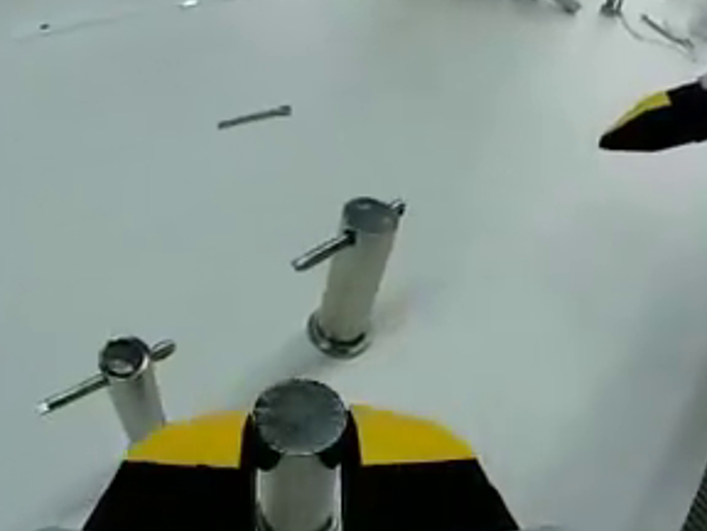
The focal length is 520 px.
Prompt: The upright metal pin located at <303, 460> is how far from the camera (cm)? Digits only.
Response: 10.5

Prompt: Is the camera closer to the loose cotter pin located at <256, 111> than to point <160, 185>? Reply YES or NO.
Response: NO

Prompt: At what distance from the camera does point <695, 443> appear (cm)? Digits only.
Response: 20.0

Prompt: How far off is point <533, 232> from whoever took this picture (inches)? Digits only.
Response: 11.6

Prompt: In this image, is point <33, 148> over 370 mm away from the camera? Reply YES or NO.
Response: NO

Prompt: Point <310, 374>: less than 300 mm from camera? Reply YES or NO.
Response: YES

